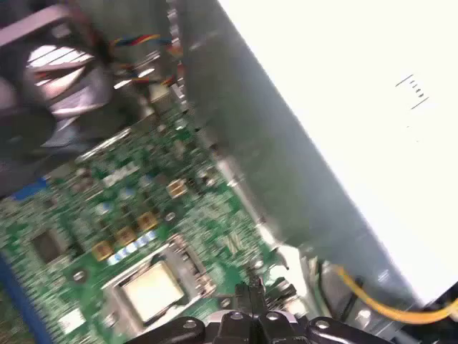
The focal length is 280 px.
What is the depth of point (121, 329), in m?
0.180
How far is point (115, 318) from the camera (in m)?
0.180
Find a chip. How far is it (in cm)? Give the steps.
Position in the image: (46, 246)
Opposite edges: (39, 234), (54, 259)
Size in pixels = √((54 - 39)² + (259 - 234)²) = 29 px
True size ≈ 1.9 cm
Distance = focal length · true size / size in pixels = 280 · 1.9 / 29 = 18.3 cm
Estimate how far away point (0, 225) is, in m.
0.183
